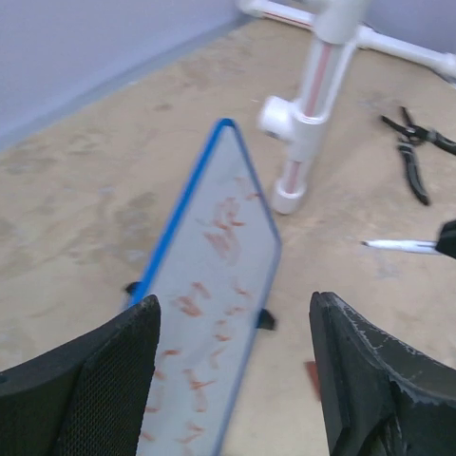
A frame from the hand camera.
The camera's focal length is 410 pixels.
> Would the marker @ (x=407, y=246) get closer to the centre if the camera's view shifted right?
A. yes
B. no
A
> From the camera's perspective, if the gripper moves sideways to knock the marker @ (x=407, y=246) aside, is the gripper side closest to the marker @ (x=407, y=246) its right or left?
A. left
B. right
B
